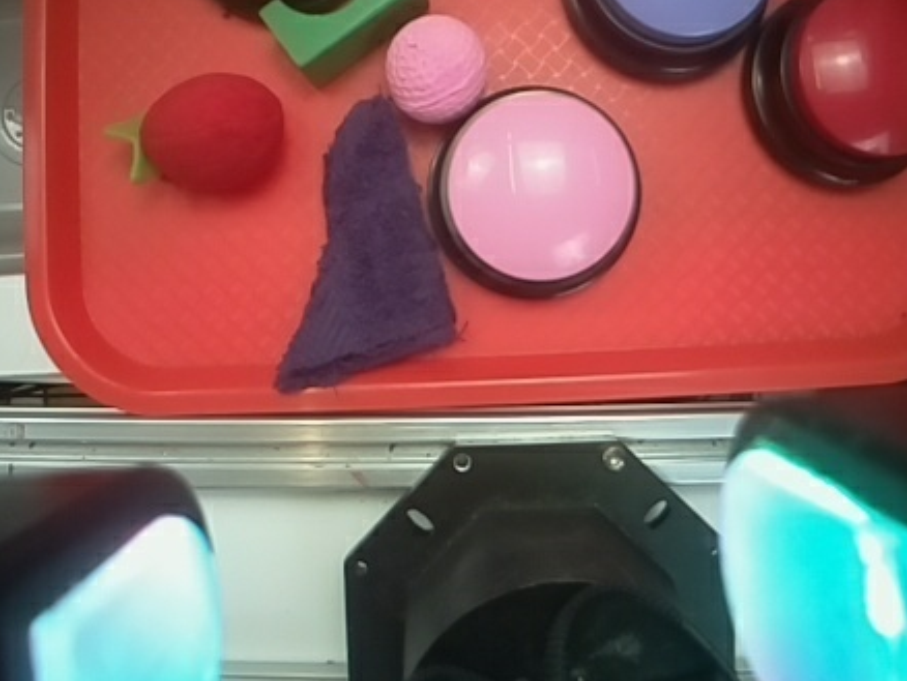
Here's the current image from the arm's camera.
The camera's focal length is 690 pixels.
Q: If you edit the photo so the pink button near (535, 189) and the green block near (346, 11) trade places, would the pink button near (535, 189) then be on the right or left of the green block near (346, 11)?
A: left
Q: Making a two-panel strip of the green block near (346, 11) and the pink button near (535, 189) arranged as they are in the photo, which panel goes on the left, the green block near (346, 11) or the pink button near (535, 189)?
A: the green block
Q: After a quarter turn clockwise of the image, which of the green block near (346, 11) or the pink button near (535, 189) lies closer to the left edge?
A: the pink button
